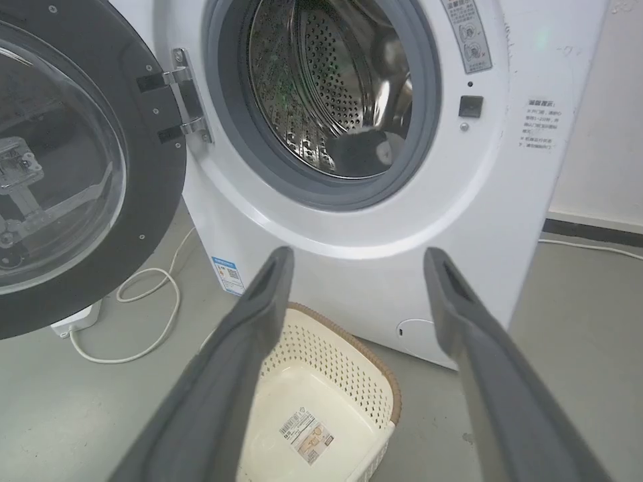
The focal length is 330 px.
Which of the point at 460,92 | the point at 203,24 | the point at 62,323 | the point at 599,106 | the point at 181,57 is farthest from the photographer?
the point at 62,323

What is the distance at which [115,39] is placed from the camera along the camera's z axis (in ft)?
1.372

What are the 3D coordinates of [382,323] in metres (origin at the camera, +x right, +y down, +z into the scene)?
(0.111, 0.151, 0.593)

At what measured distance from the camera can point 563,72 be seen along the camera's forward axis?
10.30 inches

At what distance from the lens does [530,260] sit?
14.91 inches

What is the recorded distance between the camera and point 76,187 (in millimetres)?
444

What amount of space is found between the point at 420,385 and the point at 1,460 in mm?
771

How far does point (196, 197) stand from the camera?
64.4 centimetres

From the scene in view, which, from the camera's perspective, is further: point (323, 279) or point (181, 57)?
point (323, 279)

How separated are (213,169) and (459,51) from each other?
0.435m

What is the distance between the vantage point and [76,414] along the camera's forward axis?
2.132ft

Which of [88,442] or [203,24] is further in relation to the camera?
[88,442]

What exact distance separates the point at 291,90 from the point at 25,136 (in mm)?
418

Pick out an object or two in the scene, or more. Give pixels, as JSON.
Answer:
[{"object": "white cable", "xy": [179, 302]}]

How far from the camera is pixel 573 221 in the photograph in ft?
2.702

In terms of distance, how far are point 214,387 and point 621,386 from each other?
29.82 inches

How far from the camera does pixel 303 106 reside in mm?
682

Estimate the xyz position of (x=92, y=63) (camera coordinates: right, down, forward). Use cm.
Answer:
(-27.9, -21.6, 40.6)
